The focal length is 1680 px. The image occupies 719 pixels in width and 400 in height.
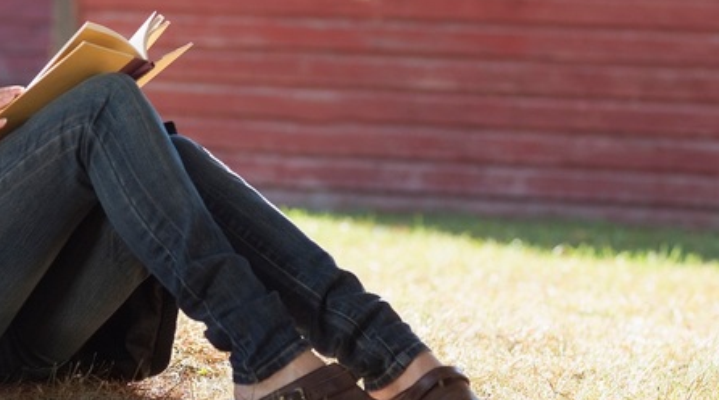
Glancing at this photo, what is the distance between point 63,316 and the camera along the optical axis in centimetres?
330

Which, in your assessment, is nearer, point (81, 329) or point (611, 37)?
point (81, 329)

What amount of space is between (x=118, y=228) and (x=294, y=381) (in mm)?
417

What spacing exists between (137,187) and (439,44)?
21.4 feet

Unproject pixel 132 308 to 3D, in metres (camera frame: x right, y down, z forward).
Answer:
(-0.47, 0.23, 3.50)

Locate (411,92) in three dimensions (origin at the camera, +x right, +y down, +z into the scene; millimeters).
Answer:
(293, -601, 9441)

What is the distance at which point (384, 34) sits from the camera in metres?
9.41

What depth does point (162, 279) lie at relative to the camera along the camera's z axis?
9.85ft

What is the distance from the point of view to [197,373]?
3.81 metres

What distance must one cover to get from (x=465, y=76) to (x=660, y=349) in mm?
5030

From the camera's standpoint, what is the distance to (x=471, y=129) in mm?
9445

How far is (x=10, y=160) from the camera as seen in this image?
2998 millimetres

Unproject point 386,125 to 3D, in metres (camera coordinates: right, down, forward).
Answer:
(0.15, -0.42, 9.47)

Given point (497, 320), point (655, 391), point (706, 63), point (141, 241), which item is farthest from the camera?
point (706, 63)

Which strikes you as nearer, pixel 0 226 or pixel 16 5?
pixel 0 226

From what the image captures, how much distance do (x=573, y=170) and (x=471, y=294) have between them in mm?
4148

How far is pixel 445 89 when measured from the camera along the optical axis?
30.9 feet

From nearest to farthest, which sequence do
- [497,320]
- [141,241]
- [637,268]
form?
[141,241] → [497,320] → [637,268]

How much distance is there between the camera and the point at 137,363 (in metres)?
3.53

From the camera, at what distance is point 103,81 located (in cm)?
300

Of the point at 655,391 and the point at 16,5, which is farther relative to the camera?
the point at 16,5

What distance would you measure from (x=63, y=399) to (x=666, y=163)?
6356 mm

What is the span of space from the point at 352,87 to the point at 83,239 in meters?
6.30
